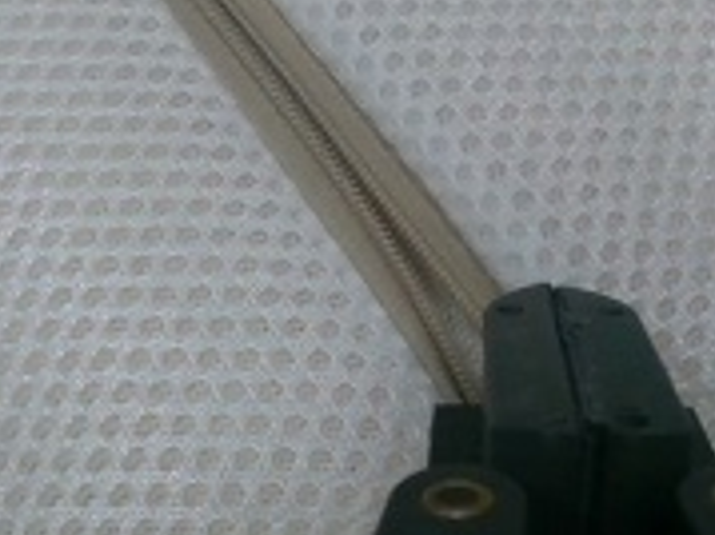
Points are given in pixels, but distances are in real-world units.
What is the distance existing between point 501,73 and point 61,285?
0.07 m

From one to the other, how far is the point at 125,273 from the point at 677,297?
7.4cm

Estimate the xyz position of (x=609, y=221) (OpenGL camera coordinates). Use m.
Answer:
(0.035, 0.006, -0.116)

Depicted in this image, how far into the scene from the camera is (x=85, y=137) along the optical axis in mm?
131

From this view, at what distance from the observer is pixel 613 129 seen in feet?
0.39

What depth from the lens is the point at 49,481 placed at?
0.12m

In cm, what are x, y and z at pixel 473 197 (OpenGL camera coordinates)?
(1.6, 1.0, -11.9)

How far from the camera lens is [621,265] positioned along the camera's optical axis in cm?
11.4

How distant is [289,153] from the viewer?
4.97 inches

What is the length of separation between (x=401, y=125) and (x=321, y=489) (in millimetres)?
52

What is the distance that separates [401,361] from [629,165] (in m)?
0.04

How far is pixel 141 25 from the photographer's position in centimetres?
13.7

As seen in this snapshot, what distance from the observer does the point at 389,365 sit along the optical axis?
0.347 ft

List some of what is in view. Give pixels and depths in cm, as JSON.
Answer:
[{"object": "zipper tape", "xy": [289, 133], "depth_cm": 12.7}]

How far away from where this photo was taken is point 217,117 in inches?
5.10
